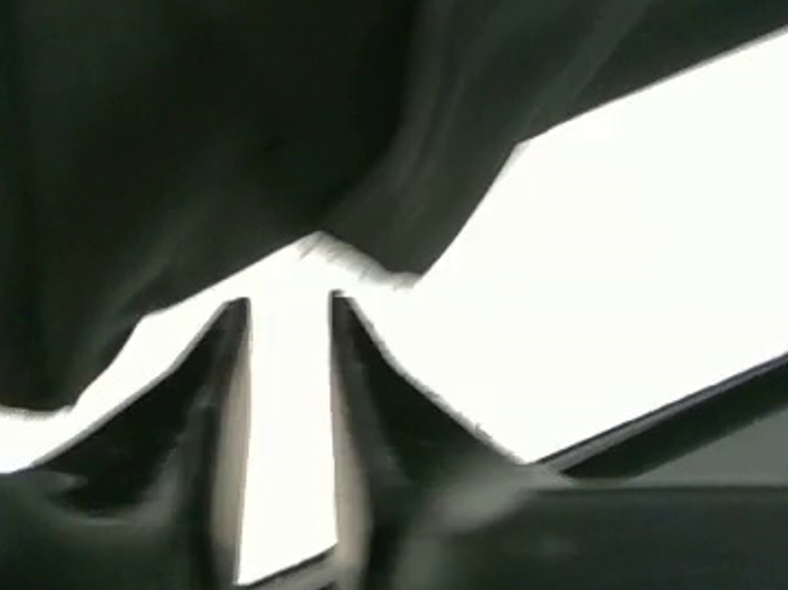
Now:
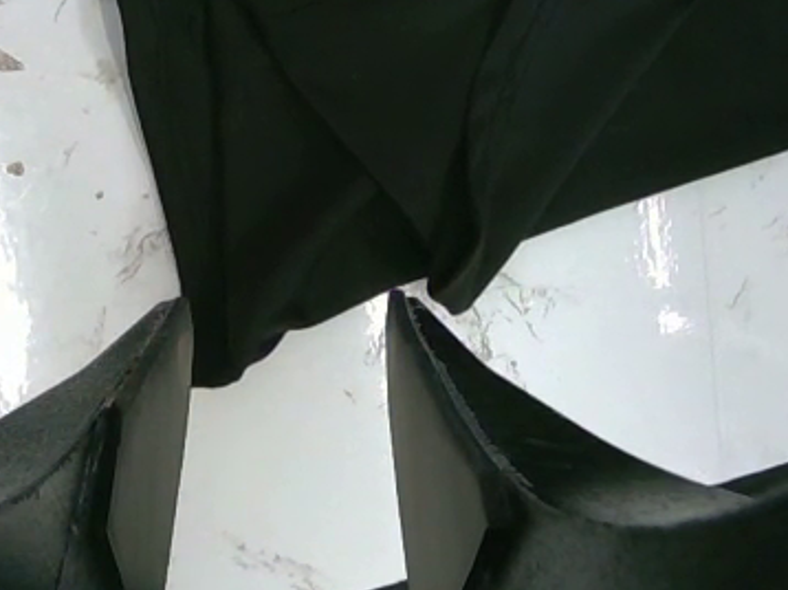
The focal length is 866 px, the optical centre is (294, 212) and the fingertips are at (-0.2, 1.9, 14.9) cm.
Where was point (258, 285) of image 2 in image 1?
[95, 264]
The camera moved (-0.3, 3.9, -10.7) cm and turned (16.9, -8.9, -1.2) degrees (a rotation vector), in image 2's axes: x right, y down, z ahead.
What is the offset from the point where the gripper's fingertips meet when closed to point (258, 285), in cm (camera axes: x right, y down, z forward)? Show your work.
In image 1: (95, 264)
Lens distortion: small
With the camera's turn undone = (95, 264) rotated by (-16.9, 8.9, 1.2) degrees = (222, 526)
Disparity in y = 526 - 285 = 241 px
Pixels from centre = 526 - 212 = 314 px
Depth = (focal length * move down - pixels from centre * move ahead) / disparity = (866 * 3.9 - 314 * (-10.7)) / 241 = (3377.4 - (-3359.8)) / 241 = 6737.2 / 241 = 28.0 cm
Right of the camera = (x - centre x) * depth / focal length = (258 - 294) * 28.0 / 866 = -1.2 cm
Down from the camera = (y - centre y) * depth / focal length = (285 - 212) * 28.0 / 866 = 2.4 cm
From the fingertips = (right, down, depth) - fingertips = (-1.2, 2.4, 28.0) - (-0.2, 1.9, 14.9) = (-1.0, 0.5, 13.1) cm
Between the fingers? no
